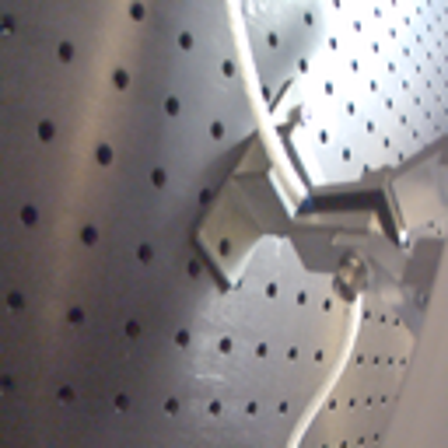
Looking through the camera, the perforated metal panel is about 14.2 centimetres away.
